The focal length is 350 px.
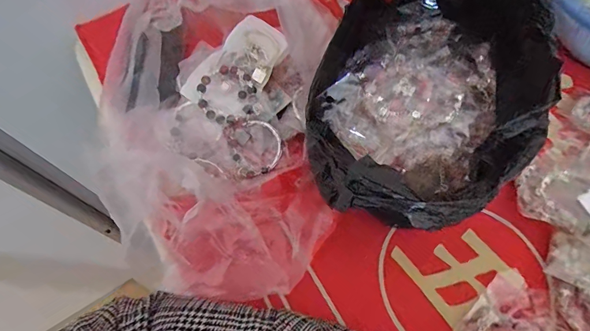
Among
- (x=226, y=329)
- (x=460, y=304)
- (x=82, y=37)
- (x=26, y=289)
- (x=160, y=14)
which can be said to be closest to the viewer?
(x=226, y=329)

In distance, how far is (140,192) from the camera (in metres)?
0.294

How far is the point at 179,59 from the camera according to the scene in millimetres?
372

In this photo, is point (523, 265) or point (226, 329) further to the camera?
point (523, 265)

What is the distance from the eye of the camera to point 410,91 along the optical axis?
31.6 cm

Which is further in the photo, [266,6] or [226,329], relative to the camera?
[266,6]

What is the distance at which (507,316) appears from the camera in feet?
0.896

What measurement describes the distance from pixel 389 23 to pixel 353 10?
54 mm

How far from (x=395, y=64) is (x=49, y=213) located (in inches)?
26.64

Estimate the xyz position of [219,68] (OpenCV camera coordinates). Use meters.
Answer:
(-0.076, -0.096, 0.346)

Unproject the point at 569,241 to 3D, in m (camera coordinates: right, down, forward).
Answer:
(0.231, 0.064, 0.292)

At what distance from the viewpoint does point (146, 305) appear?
24.9cm

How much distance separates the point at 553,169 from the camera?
0.316 metres

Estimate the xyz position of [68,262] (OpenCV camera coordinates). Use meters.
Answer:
(-0.483, 0.207, 0.743)

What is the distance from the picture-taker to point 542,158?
0.339 metres

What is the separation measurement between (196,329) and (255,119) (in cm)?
19.4

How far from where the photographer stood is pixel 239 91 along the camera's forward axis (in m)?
0.349

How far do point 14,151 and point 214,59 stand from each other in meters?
0.363

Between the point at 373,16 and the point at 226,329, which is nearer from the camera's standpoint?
the point at 226,329

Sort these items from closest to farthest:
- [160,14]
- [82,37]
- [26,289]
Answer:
[160,14] < [82,37] < [26,289]

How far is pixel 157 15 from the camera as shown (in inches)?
12.61

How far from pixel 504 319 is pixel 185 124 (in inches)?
13.00

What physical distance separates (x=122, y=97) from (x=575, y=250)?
1.340 ft
